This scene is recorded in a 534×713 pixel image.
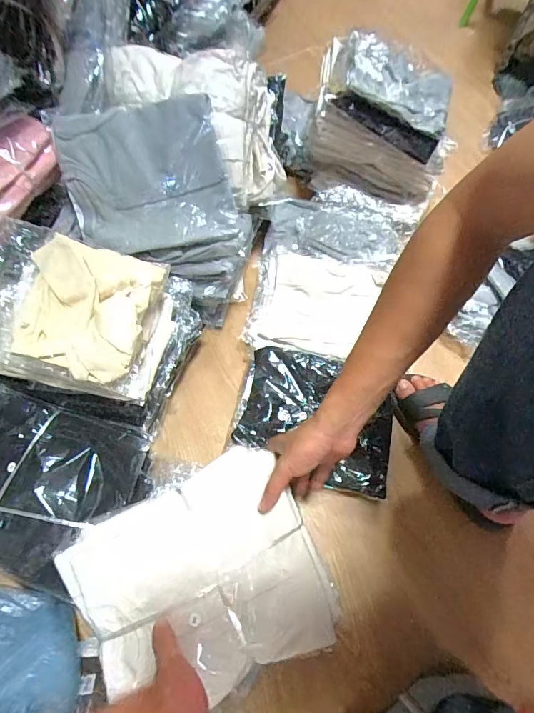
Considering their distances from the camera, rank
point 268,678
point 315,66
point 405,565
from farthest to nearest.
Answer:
point 315,66 → point 405,565 → point 268,678

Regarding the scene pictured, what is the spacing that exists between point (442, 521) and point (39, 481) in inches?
22.55

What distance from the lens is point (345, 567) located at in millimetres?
572

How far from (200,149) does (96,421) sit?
1.426 feet

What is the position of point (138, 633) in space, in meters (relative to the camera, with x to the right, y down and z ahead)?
(-0.136, 0.291, 0.422)

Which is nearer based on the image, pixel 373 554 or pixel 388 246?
pixel 373 554

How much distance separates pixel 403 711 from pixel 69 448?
0.49 m

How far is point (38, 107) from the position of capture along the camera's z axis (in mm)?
606

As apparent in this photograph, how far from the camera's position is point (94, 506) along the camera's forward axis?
53.8 centimetres

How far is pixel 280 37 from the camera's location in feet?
3.72

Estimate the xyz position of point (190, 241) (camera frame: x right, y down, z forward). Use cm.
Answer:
(-12.4, -18.4, 64.6)

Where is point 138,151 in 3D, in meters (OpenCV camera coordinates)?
(-0.200, -0.319, 0.625)

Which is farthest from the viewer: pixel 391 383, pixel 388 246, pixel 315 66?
pixel 315 66

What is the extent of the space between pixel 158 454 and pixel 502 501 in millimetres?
475

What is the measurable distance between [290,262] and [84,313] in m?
0.37

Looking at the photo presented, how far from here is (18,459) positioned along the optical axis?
21.62 inches

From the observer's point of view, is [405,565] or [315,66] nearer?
[405,565]

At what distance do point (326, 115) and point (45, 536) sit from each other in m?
0.79

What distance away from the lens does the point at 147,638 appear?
0.42 m

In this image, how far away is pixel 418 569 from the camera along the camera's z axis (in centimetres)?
57.2

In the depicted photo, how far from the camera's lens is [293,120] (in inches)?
34.79

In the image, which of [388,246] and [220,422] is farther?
[388,246]

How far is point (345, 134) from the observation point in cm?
73.1
